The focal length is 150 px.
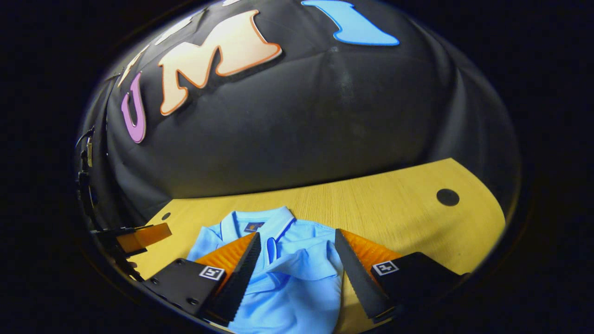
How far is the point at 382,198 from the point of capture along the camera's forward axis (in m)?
0.24

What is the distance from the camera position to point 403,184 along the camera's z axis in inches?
9.75

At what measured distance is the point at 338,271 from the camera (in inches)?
5.76

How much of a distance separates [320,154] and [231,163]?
0.21 metres

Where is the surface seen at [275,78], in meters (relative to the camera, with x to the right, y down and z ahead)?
(-0.041, -0.203, 0.235)

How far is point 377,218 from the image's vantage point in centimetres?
20.5

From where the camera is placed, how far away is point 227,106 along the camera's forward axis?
0.27 meters

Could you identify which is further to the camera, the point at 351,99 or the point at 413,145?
the point at 413,145

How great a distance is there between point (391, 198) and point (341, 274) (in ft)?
0.58

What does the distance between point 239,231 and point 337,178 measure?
0.26 metres

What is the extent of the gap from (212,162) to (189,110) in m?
0.17

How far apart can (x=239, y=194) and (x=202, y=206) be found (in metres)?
0.15

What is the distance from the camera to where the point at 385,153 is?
300 millimetres

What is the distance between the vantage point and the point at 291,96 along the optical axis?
0.25m

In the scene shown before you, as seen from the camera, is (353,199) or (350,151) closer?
(353,199)

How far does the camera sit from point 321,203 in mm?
287

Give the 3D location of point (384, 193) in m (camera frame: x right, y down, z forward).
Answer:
(0.170, 0.050, 0.251)

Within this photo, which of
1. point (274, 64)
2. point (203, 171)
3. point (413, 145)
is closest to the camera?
point (274, 64)

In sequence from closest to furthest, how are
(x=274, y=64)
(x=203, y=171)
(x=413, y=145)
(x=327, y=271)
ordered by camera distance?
(x=327, y=271)
(x=274, y=64)
(x=413, y=145)
(x=203, y=171)

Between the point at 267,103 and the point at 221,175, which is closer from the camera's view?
the point at 267,103

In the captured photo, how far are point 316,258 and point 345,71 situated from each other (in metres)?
0.36

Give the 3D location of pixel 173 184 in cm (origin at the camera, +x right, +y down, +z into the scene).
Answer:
(-47.0, 6.1, 41.5)

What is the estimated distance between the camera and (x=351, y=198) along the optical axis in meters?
0.27
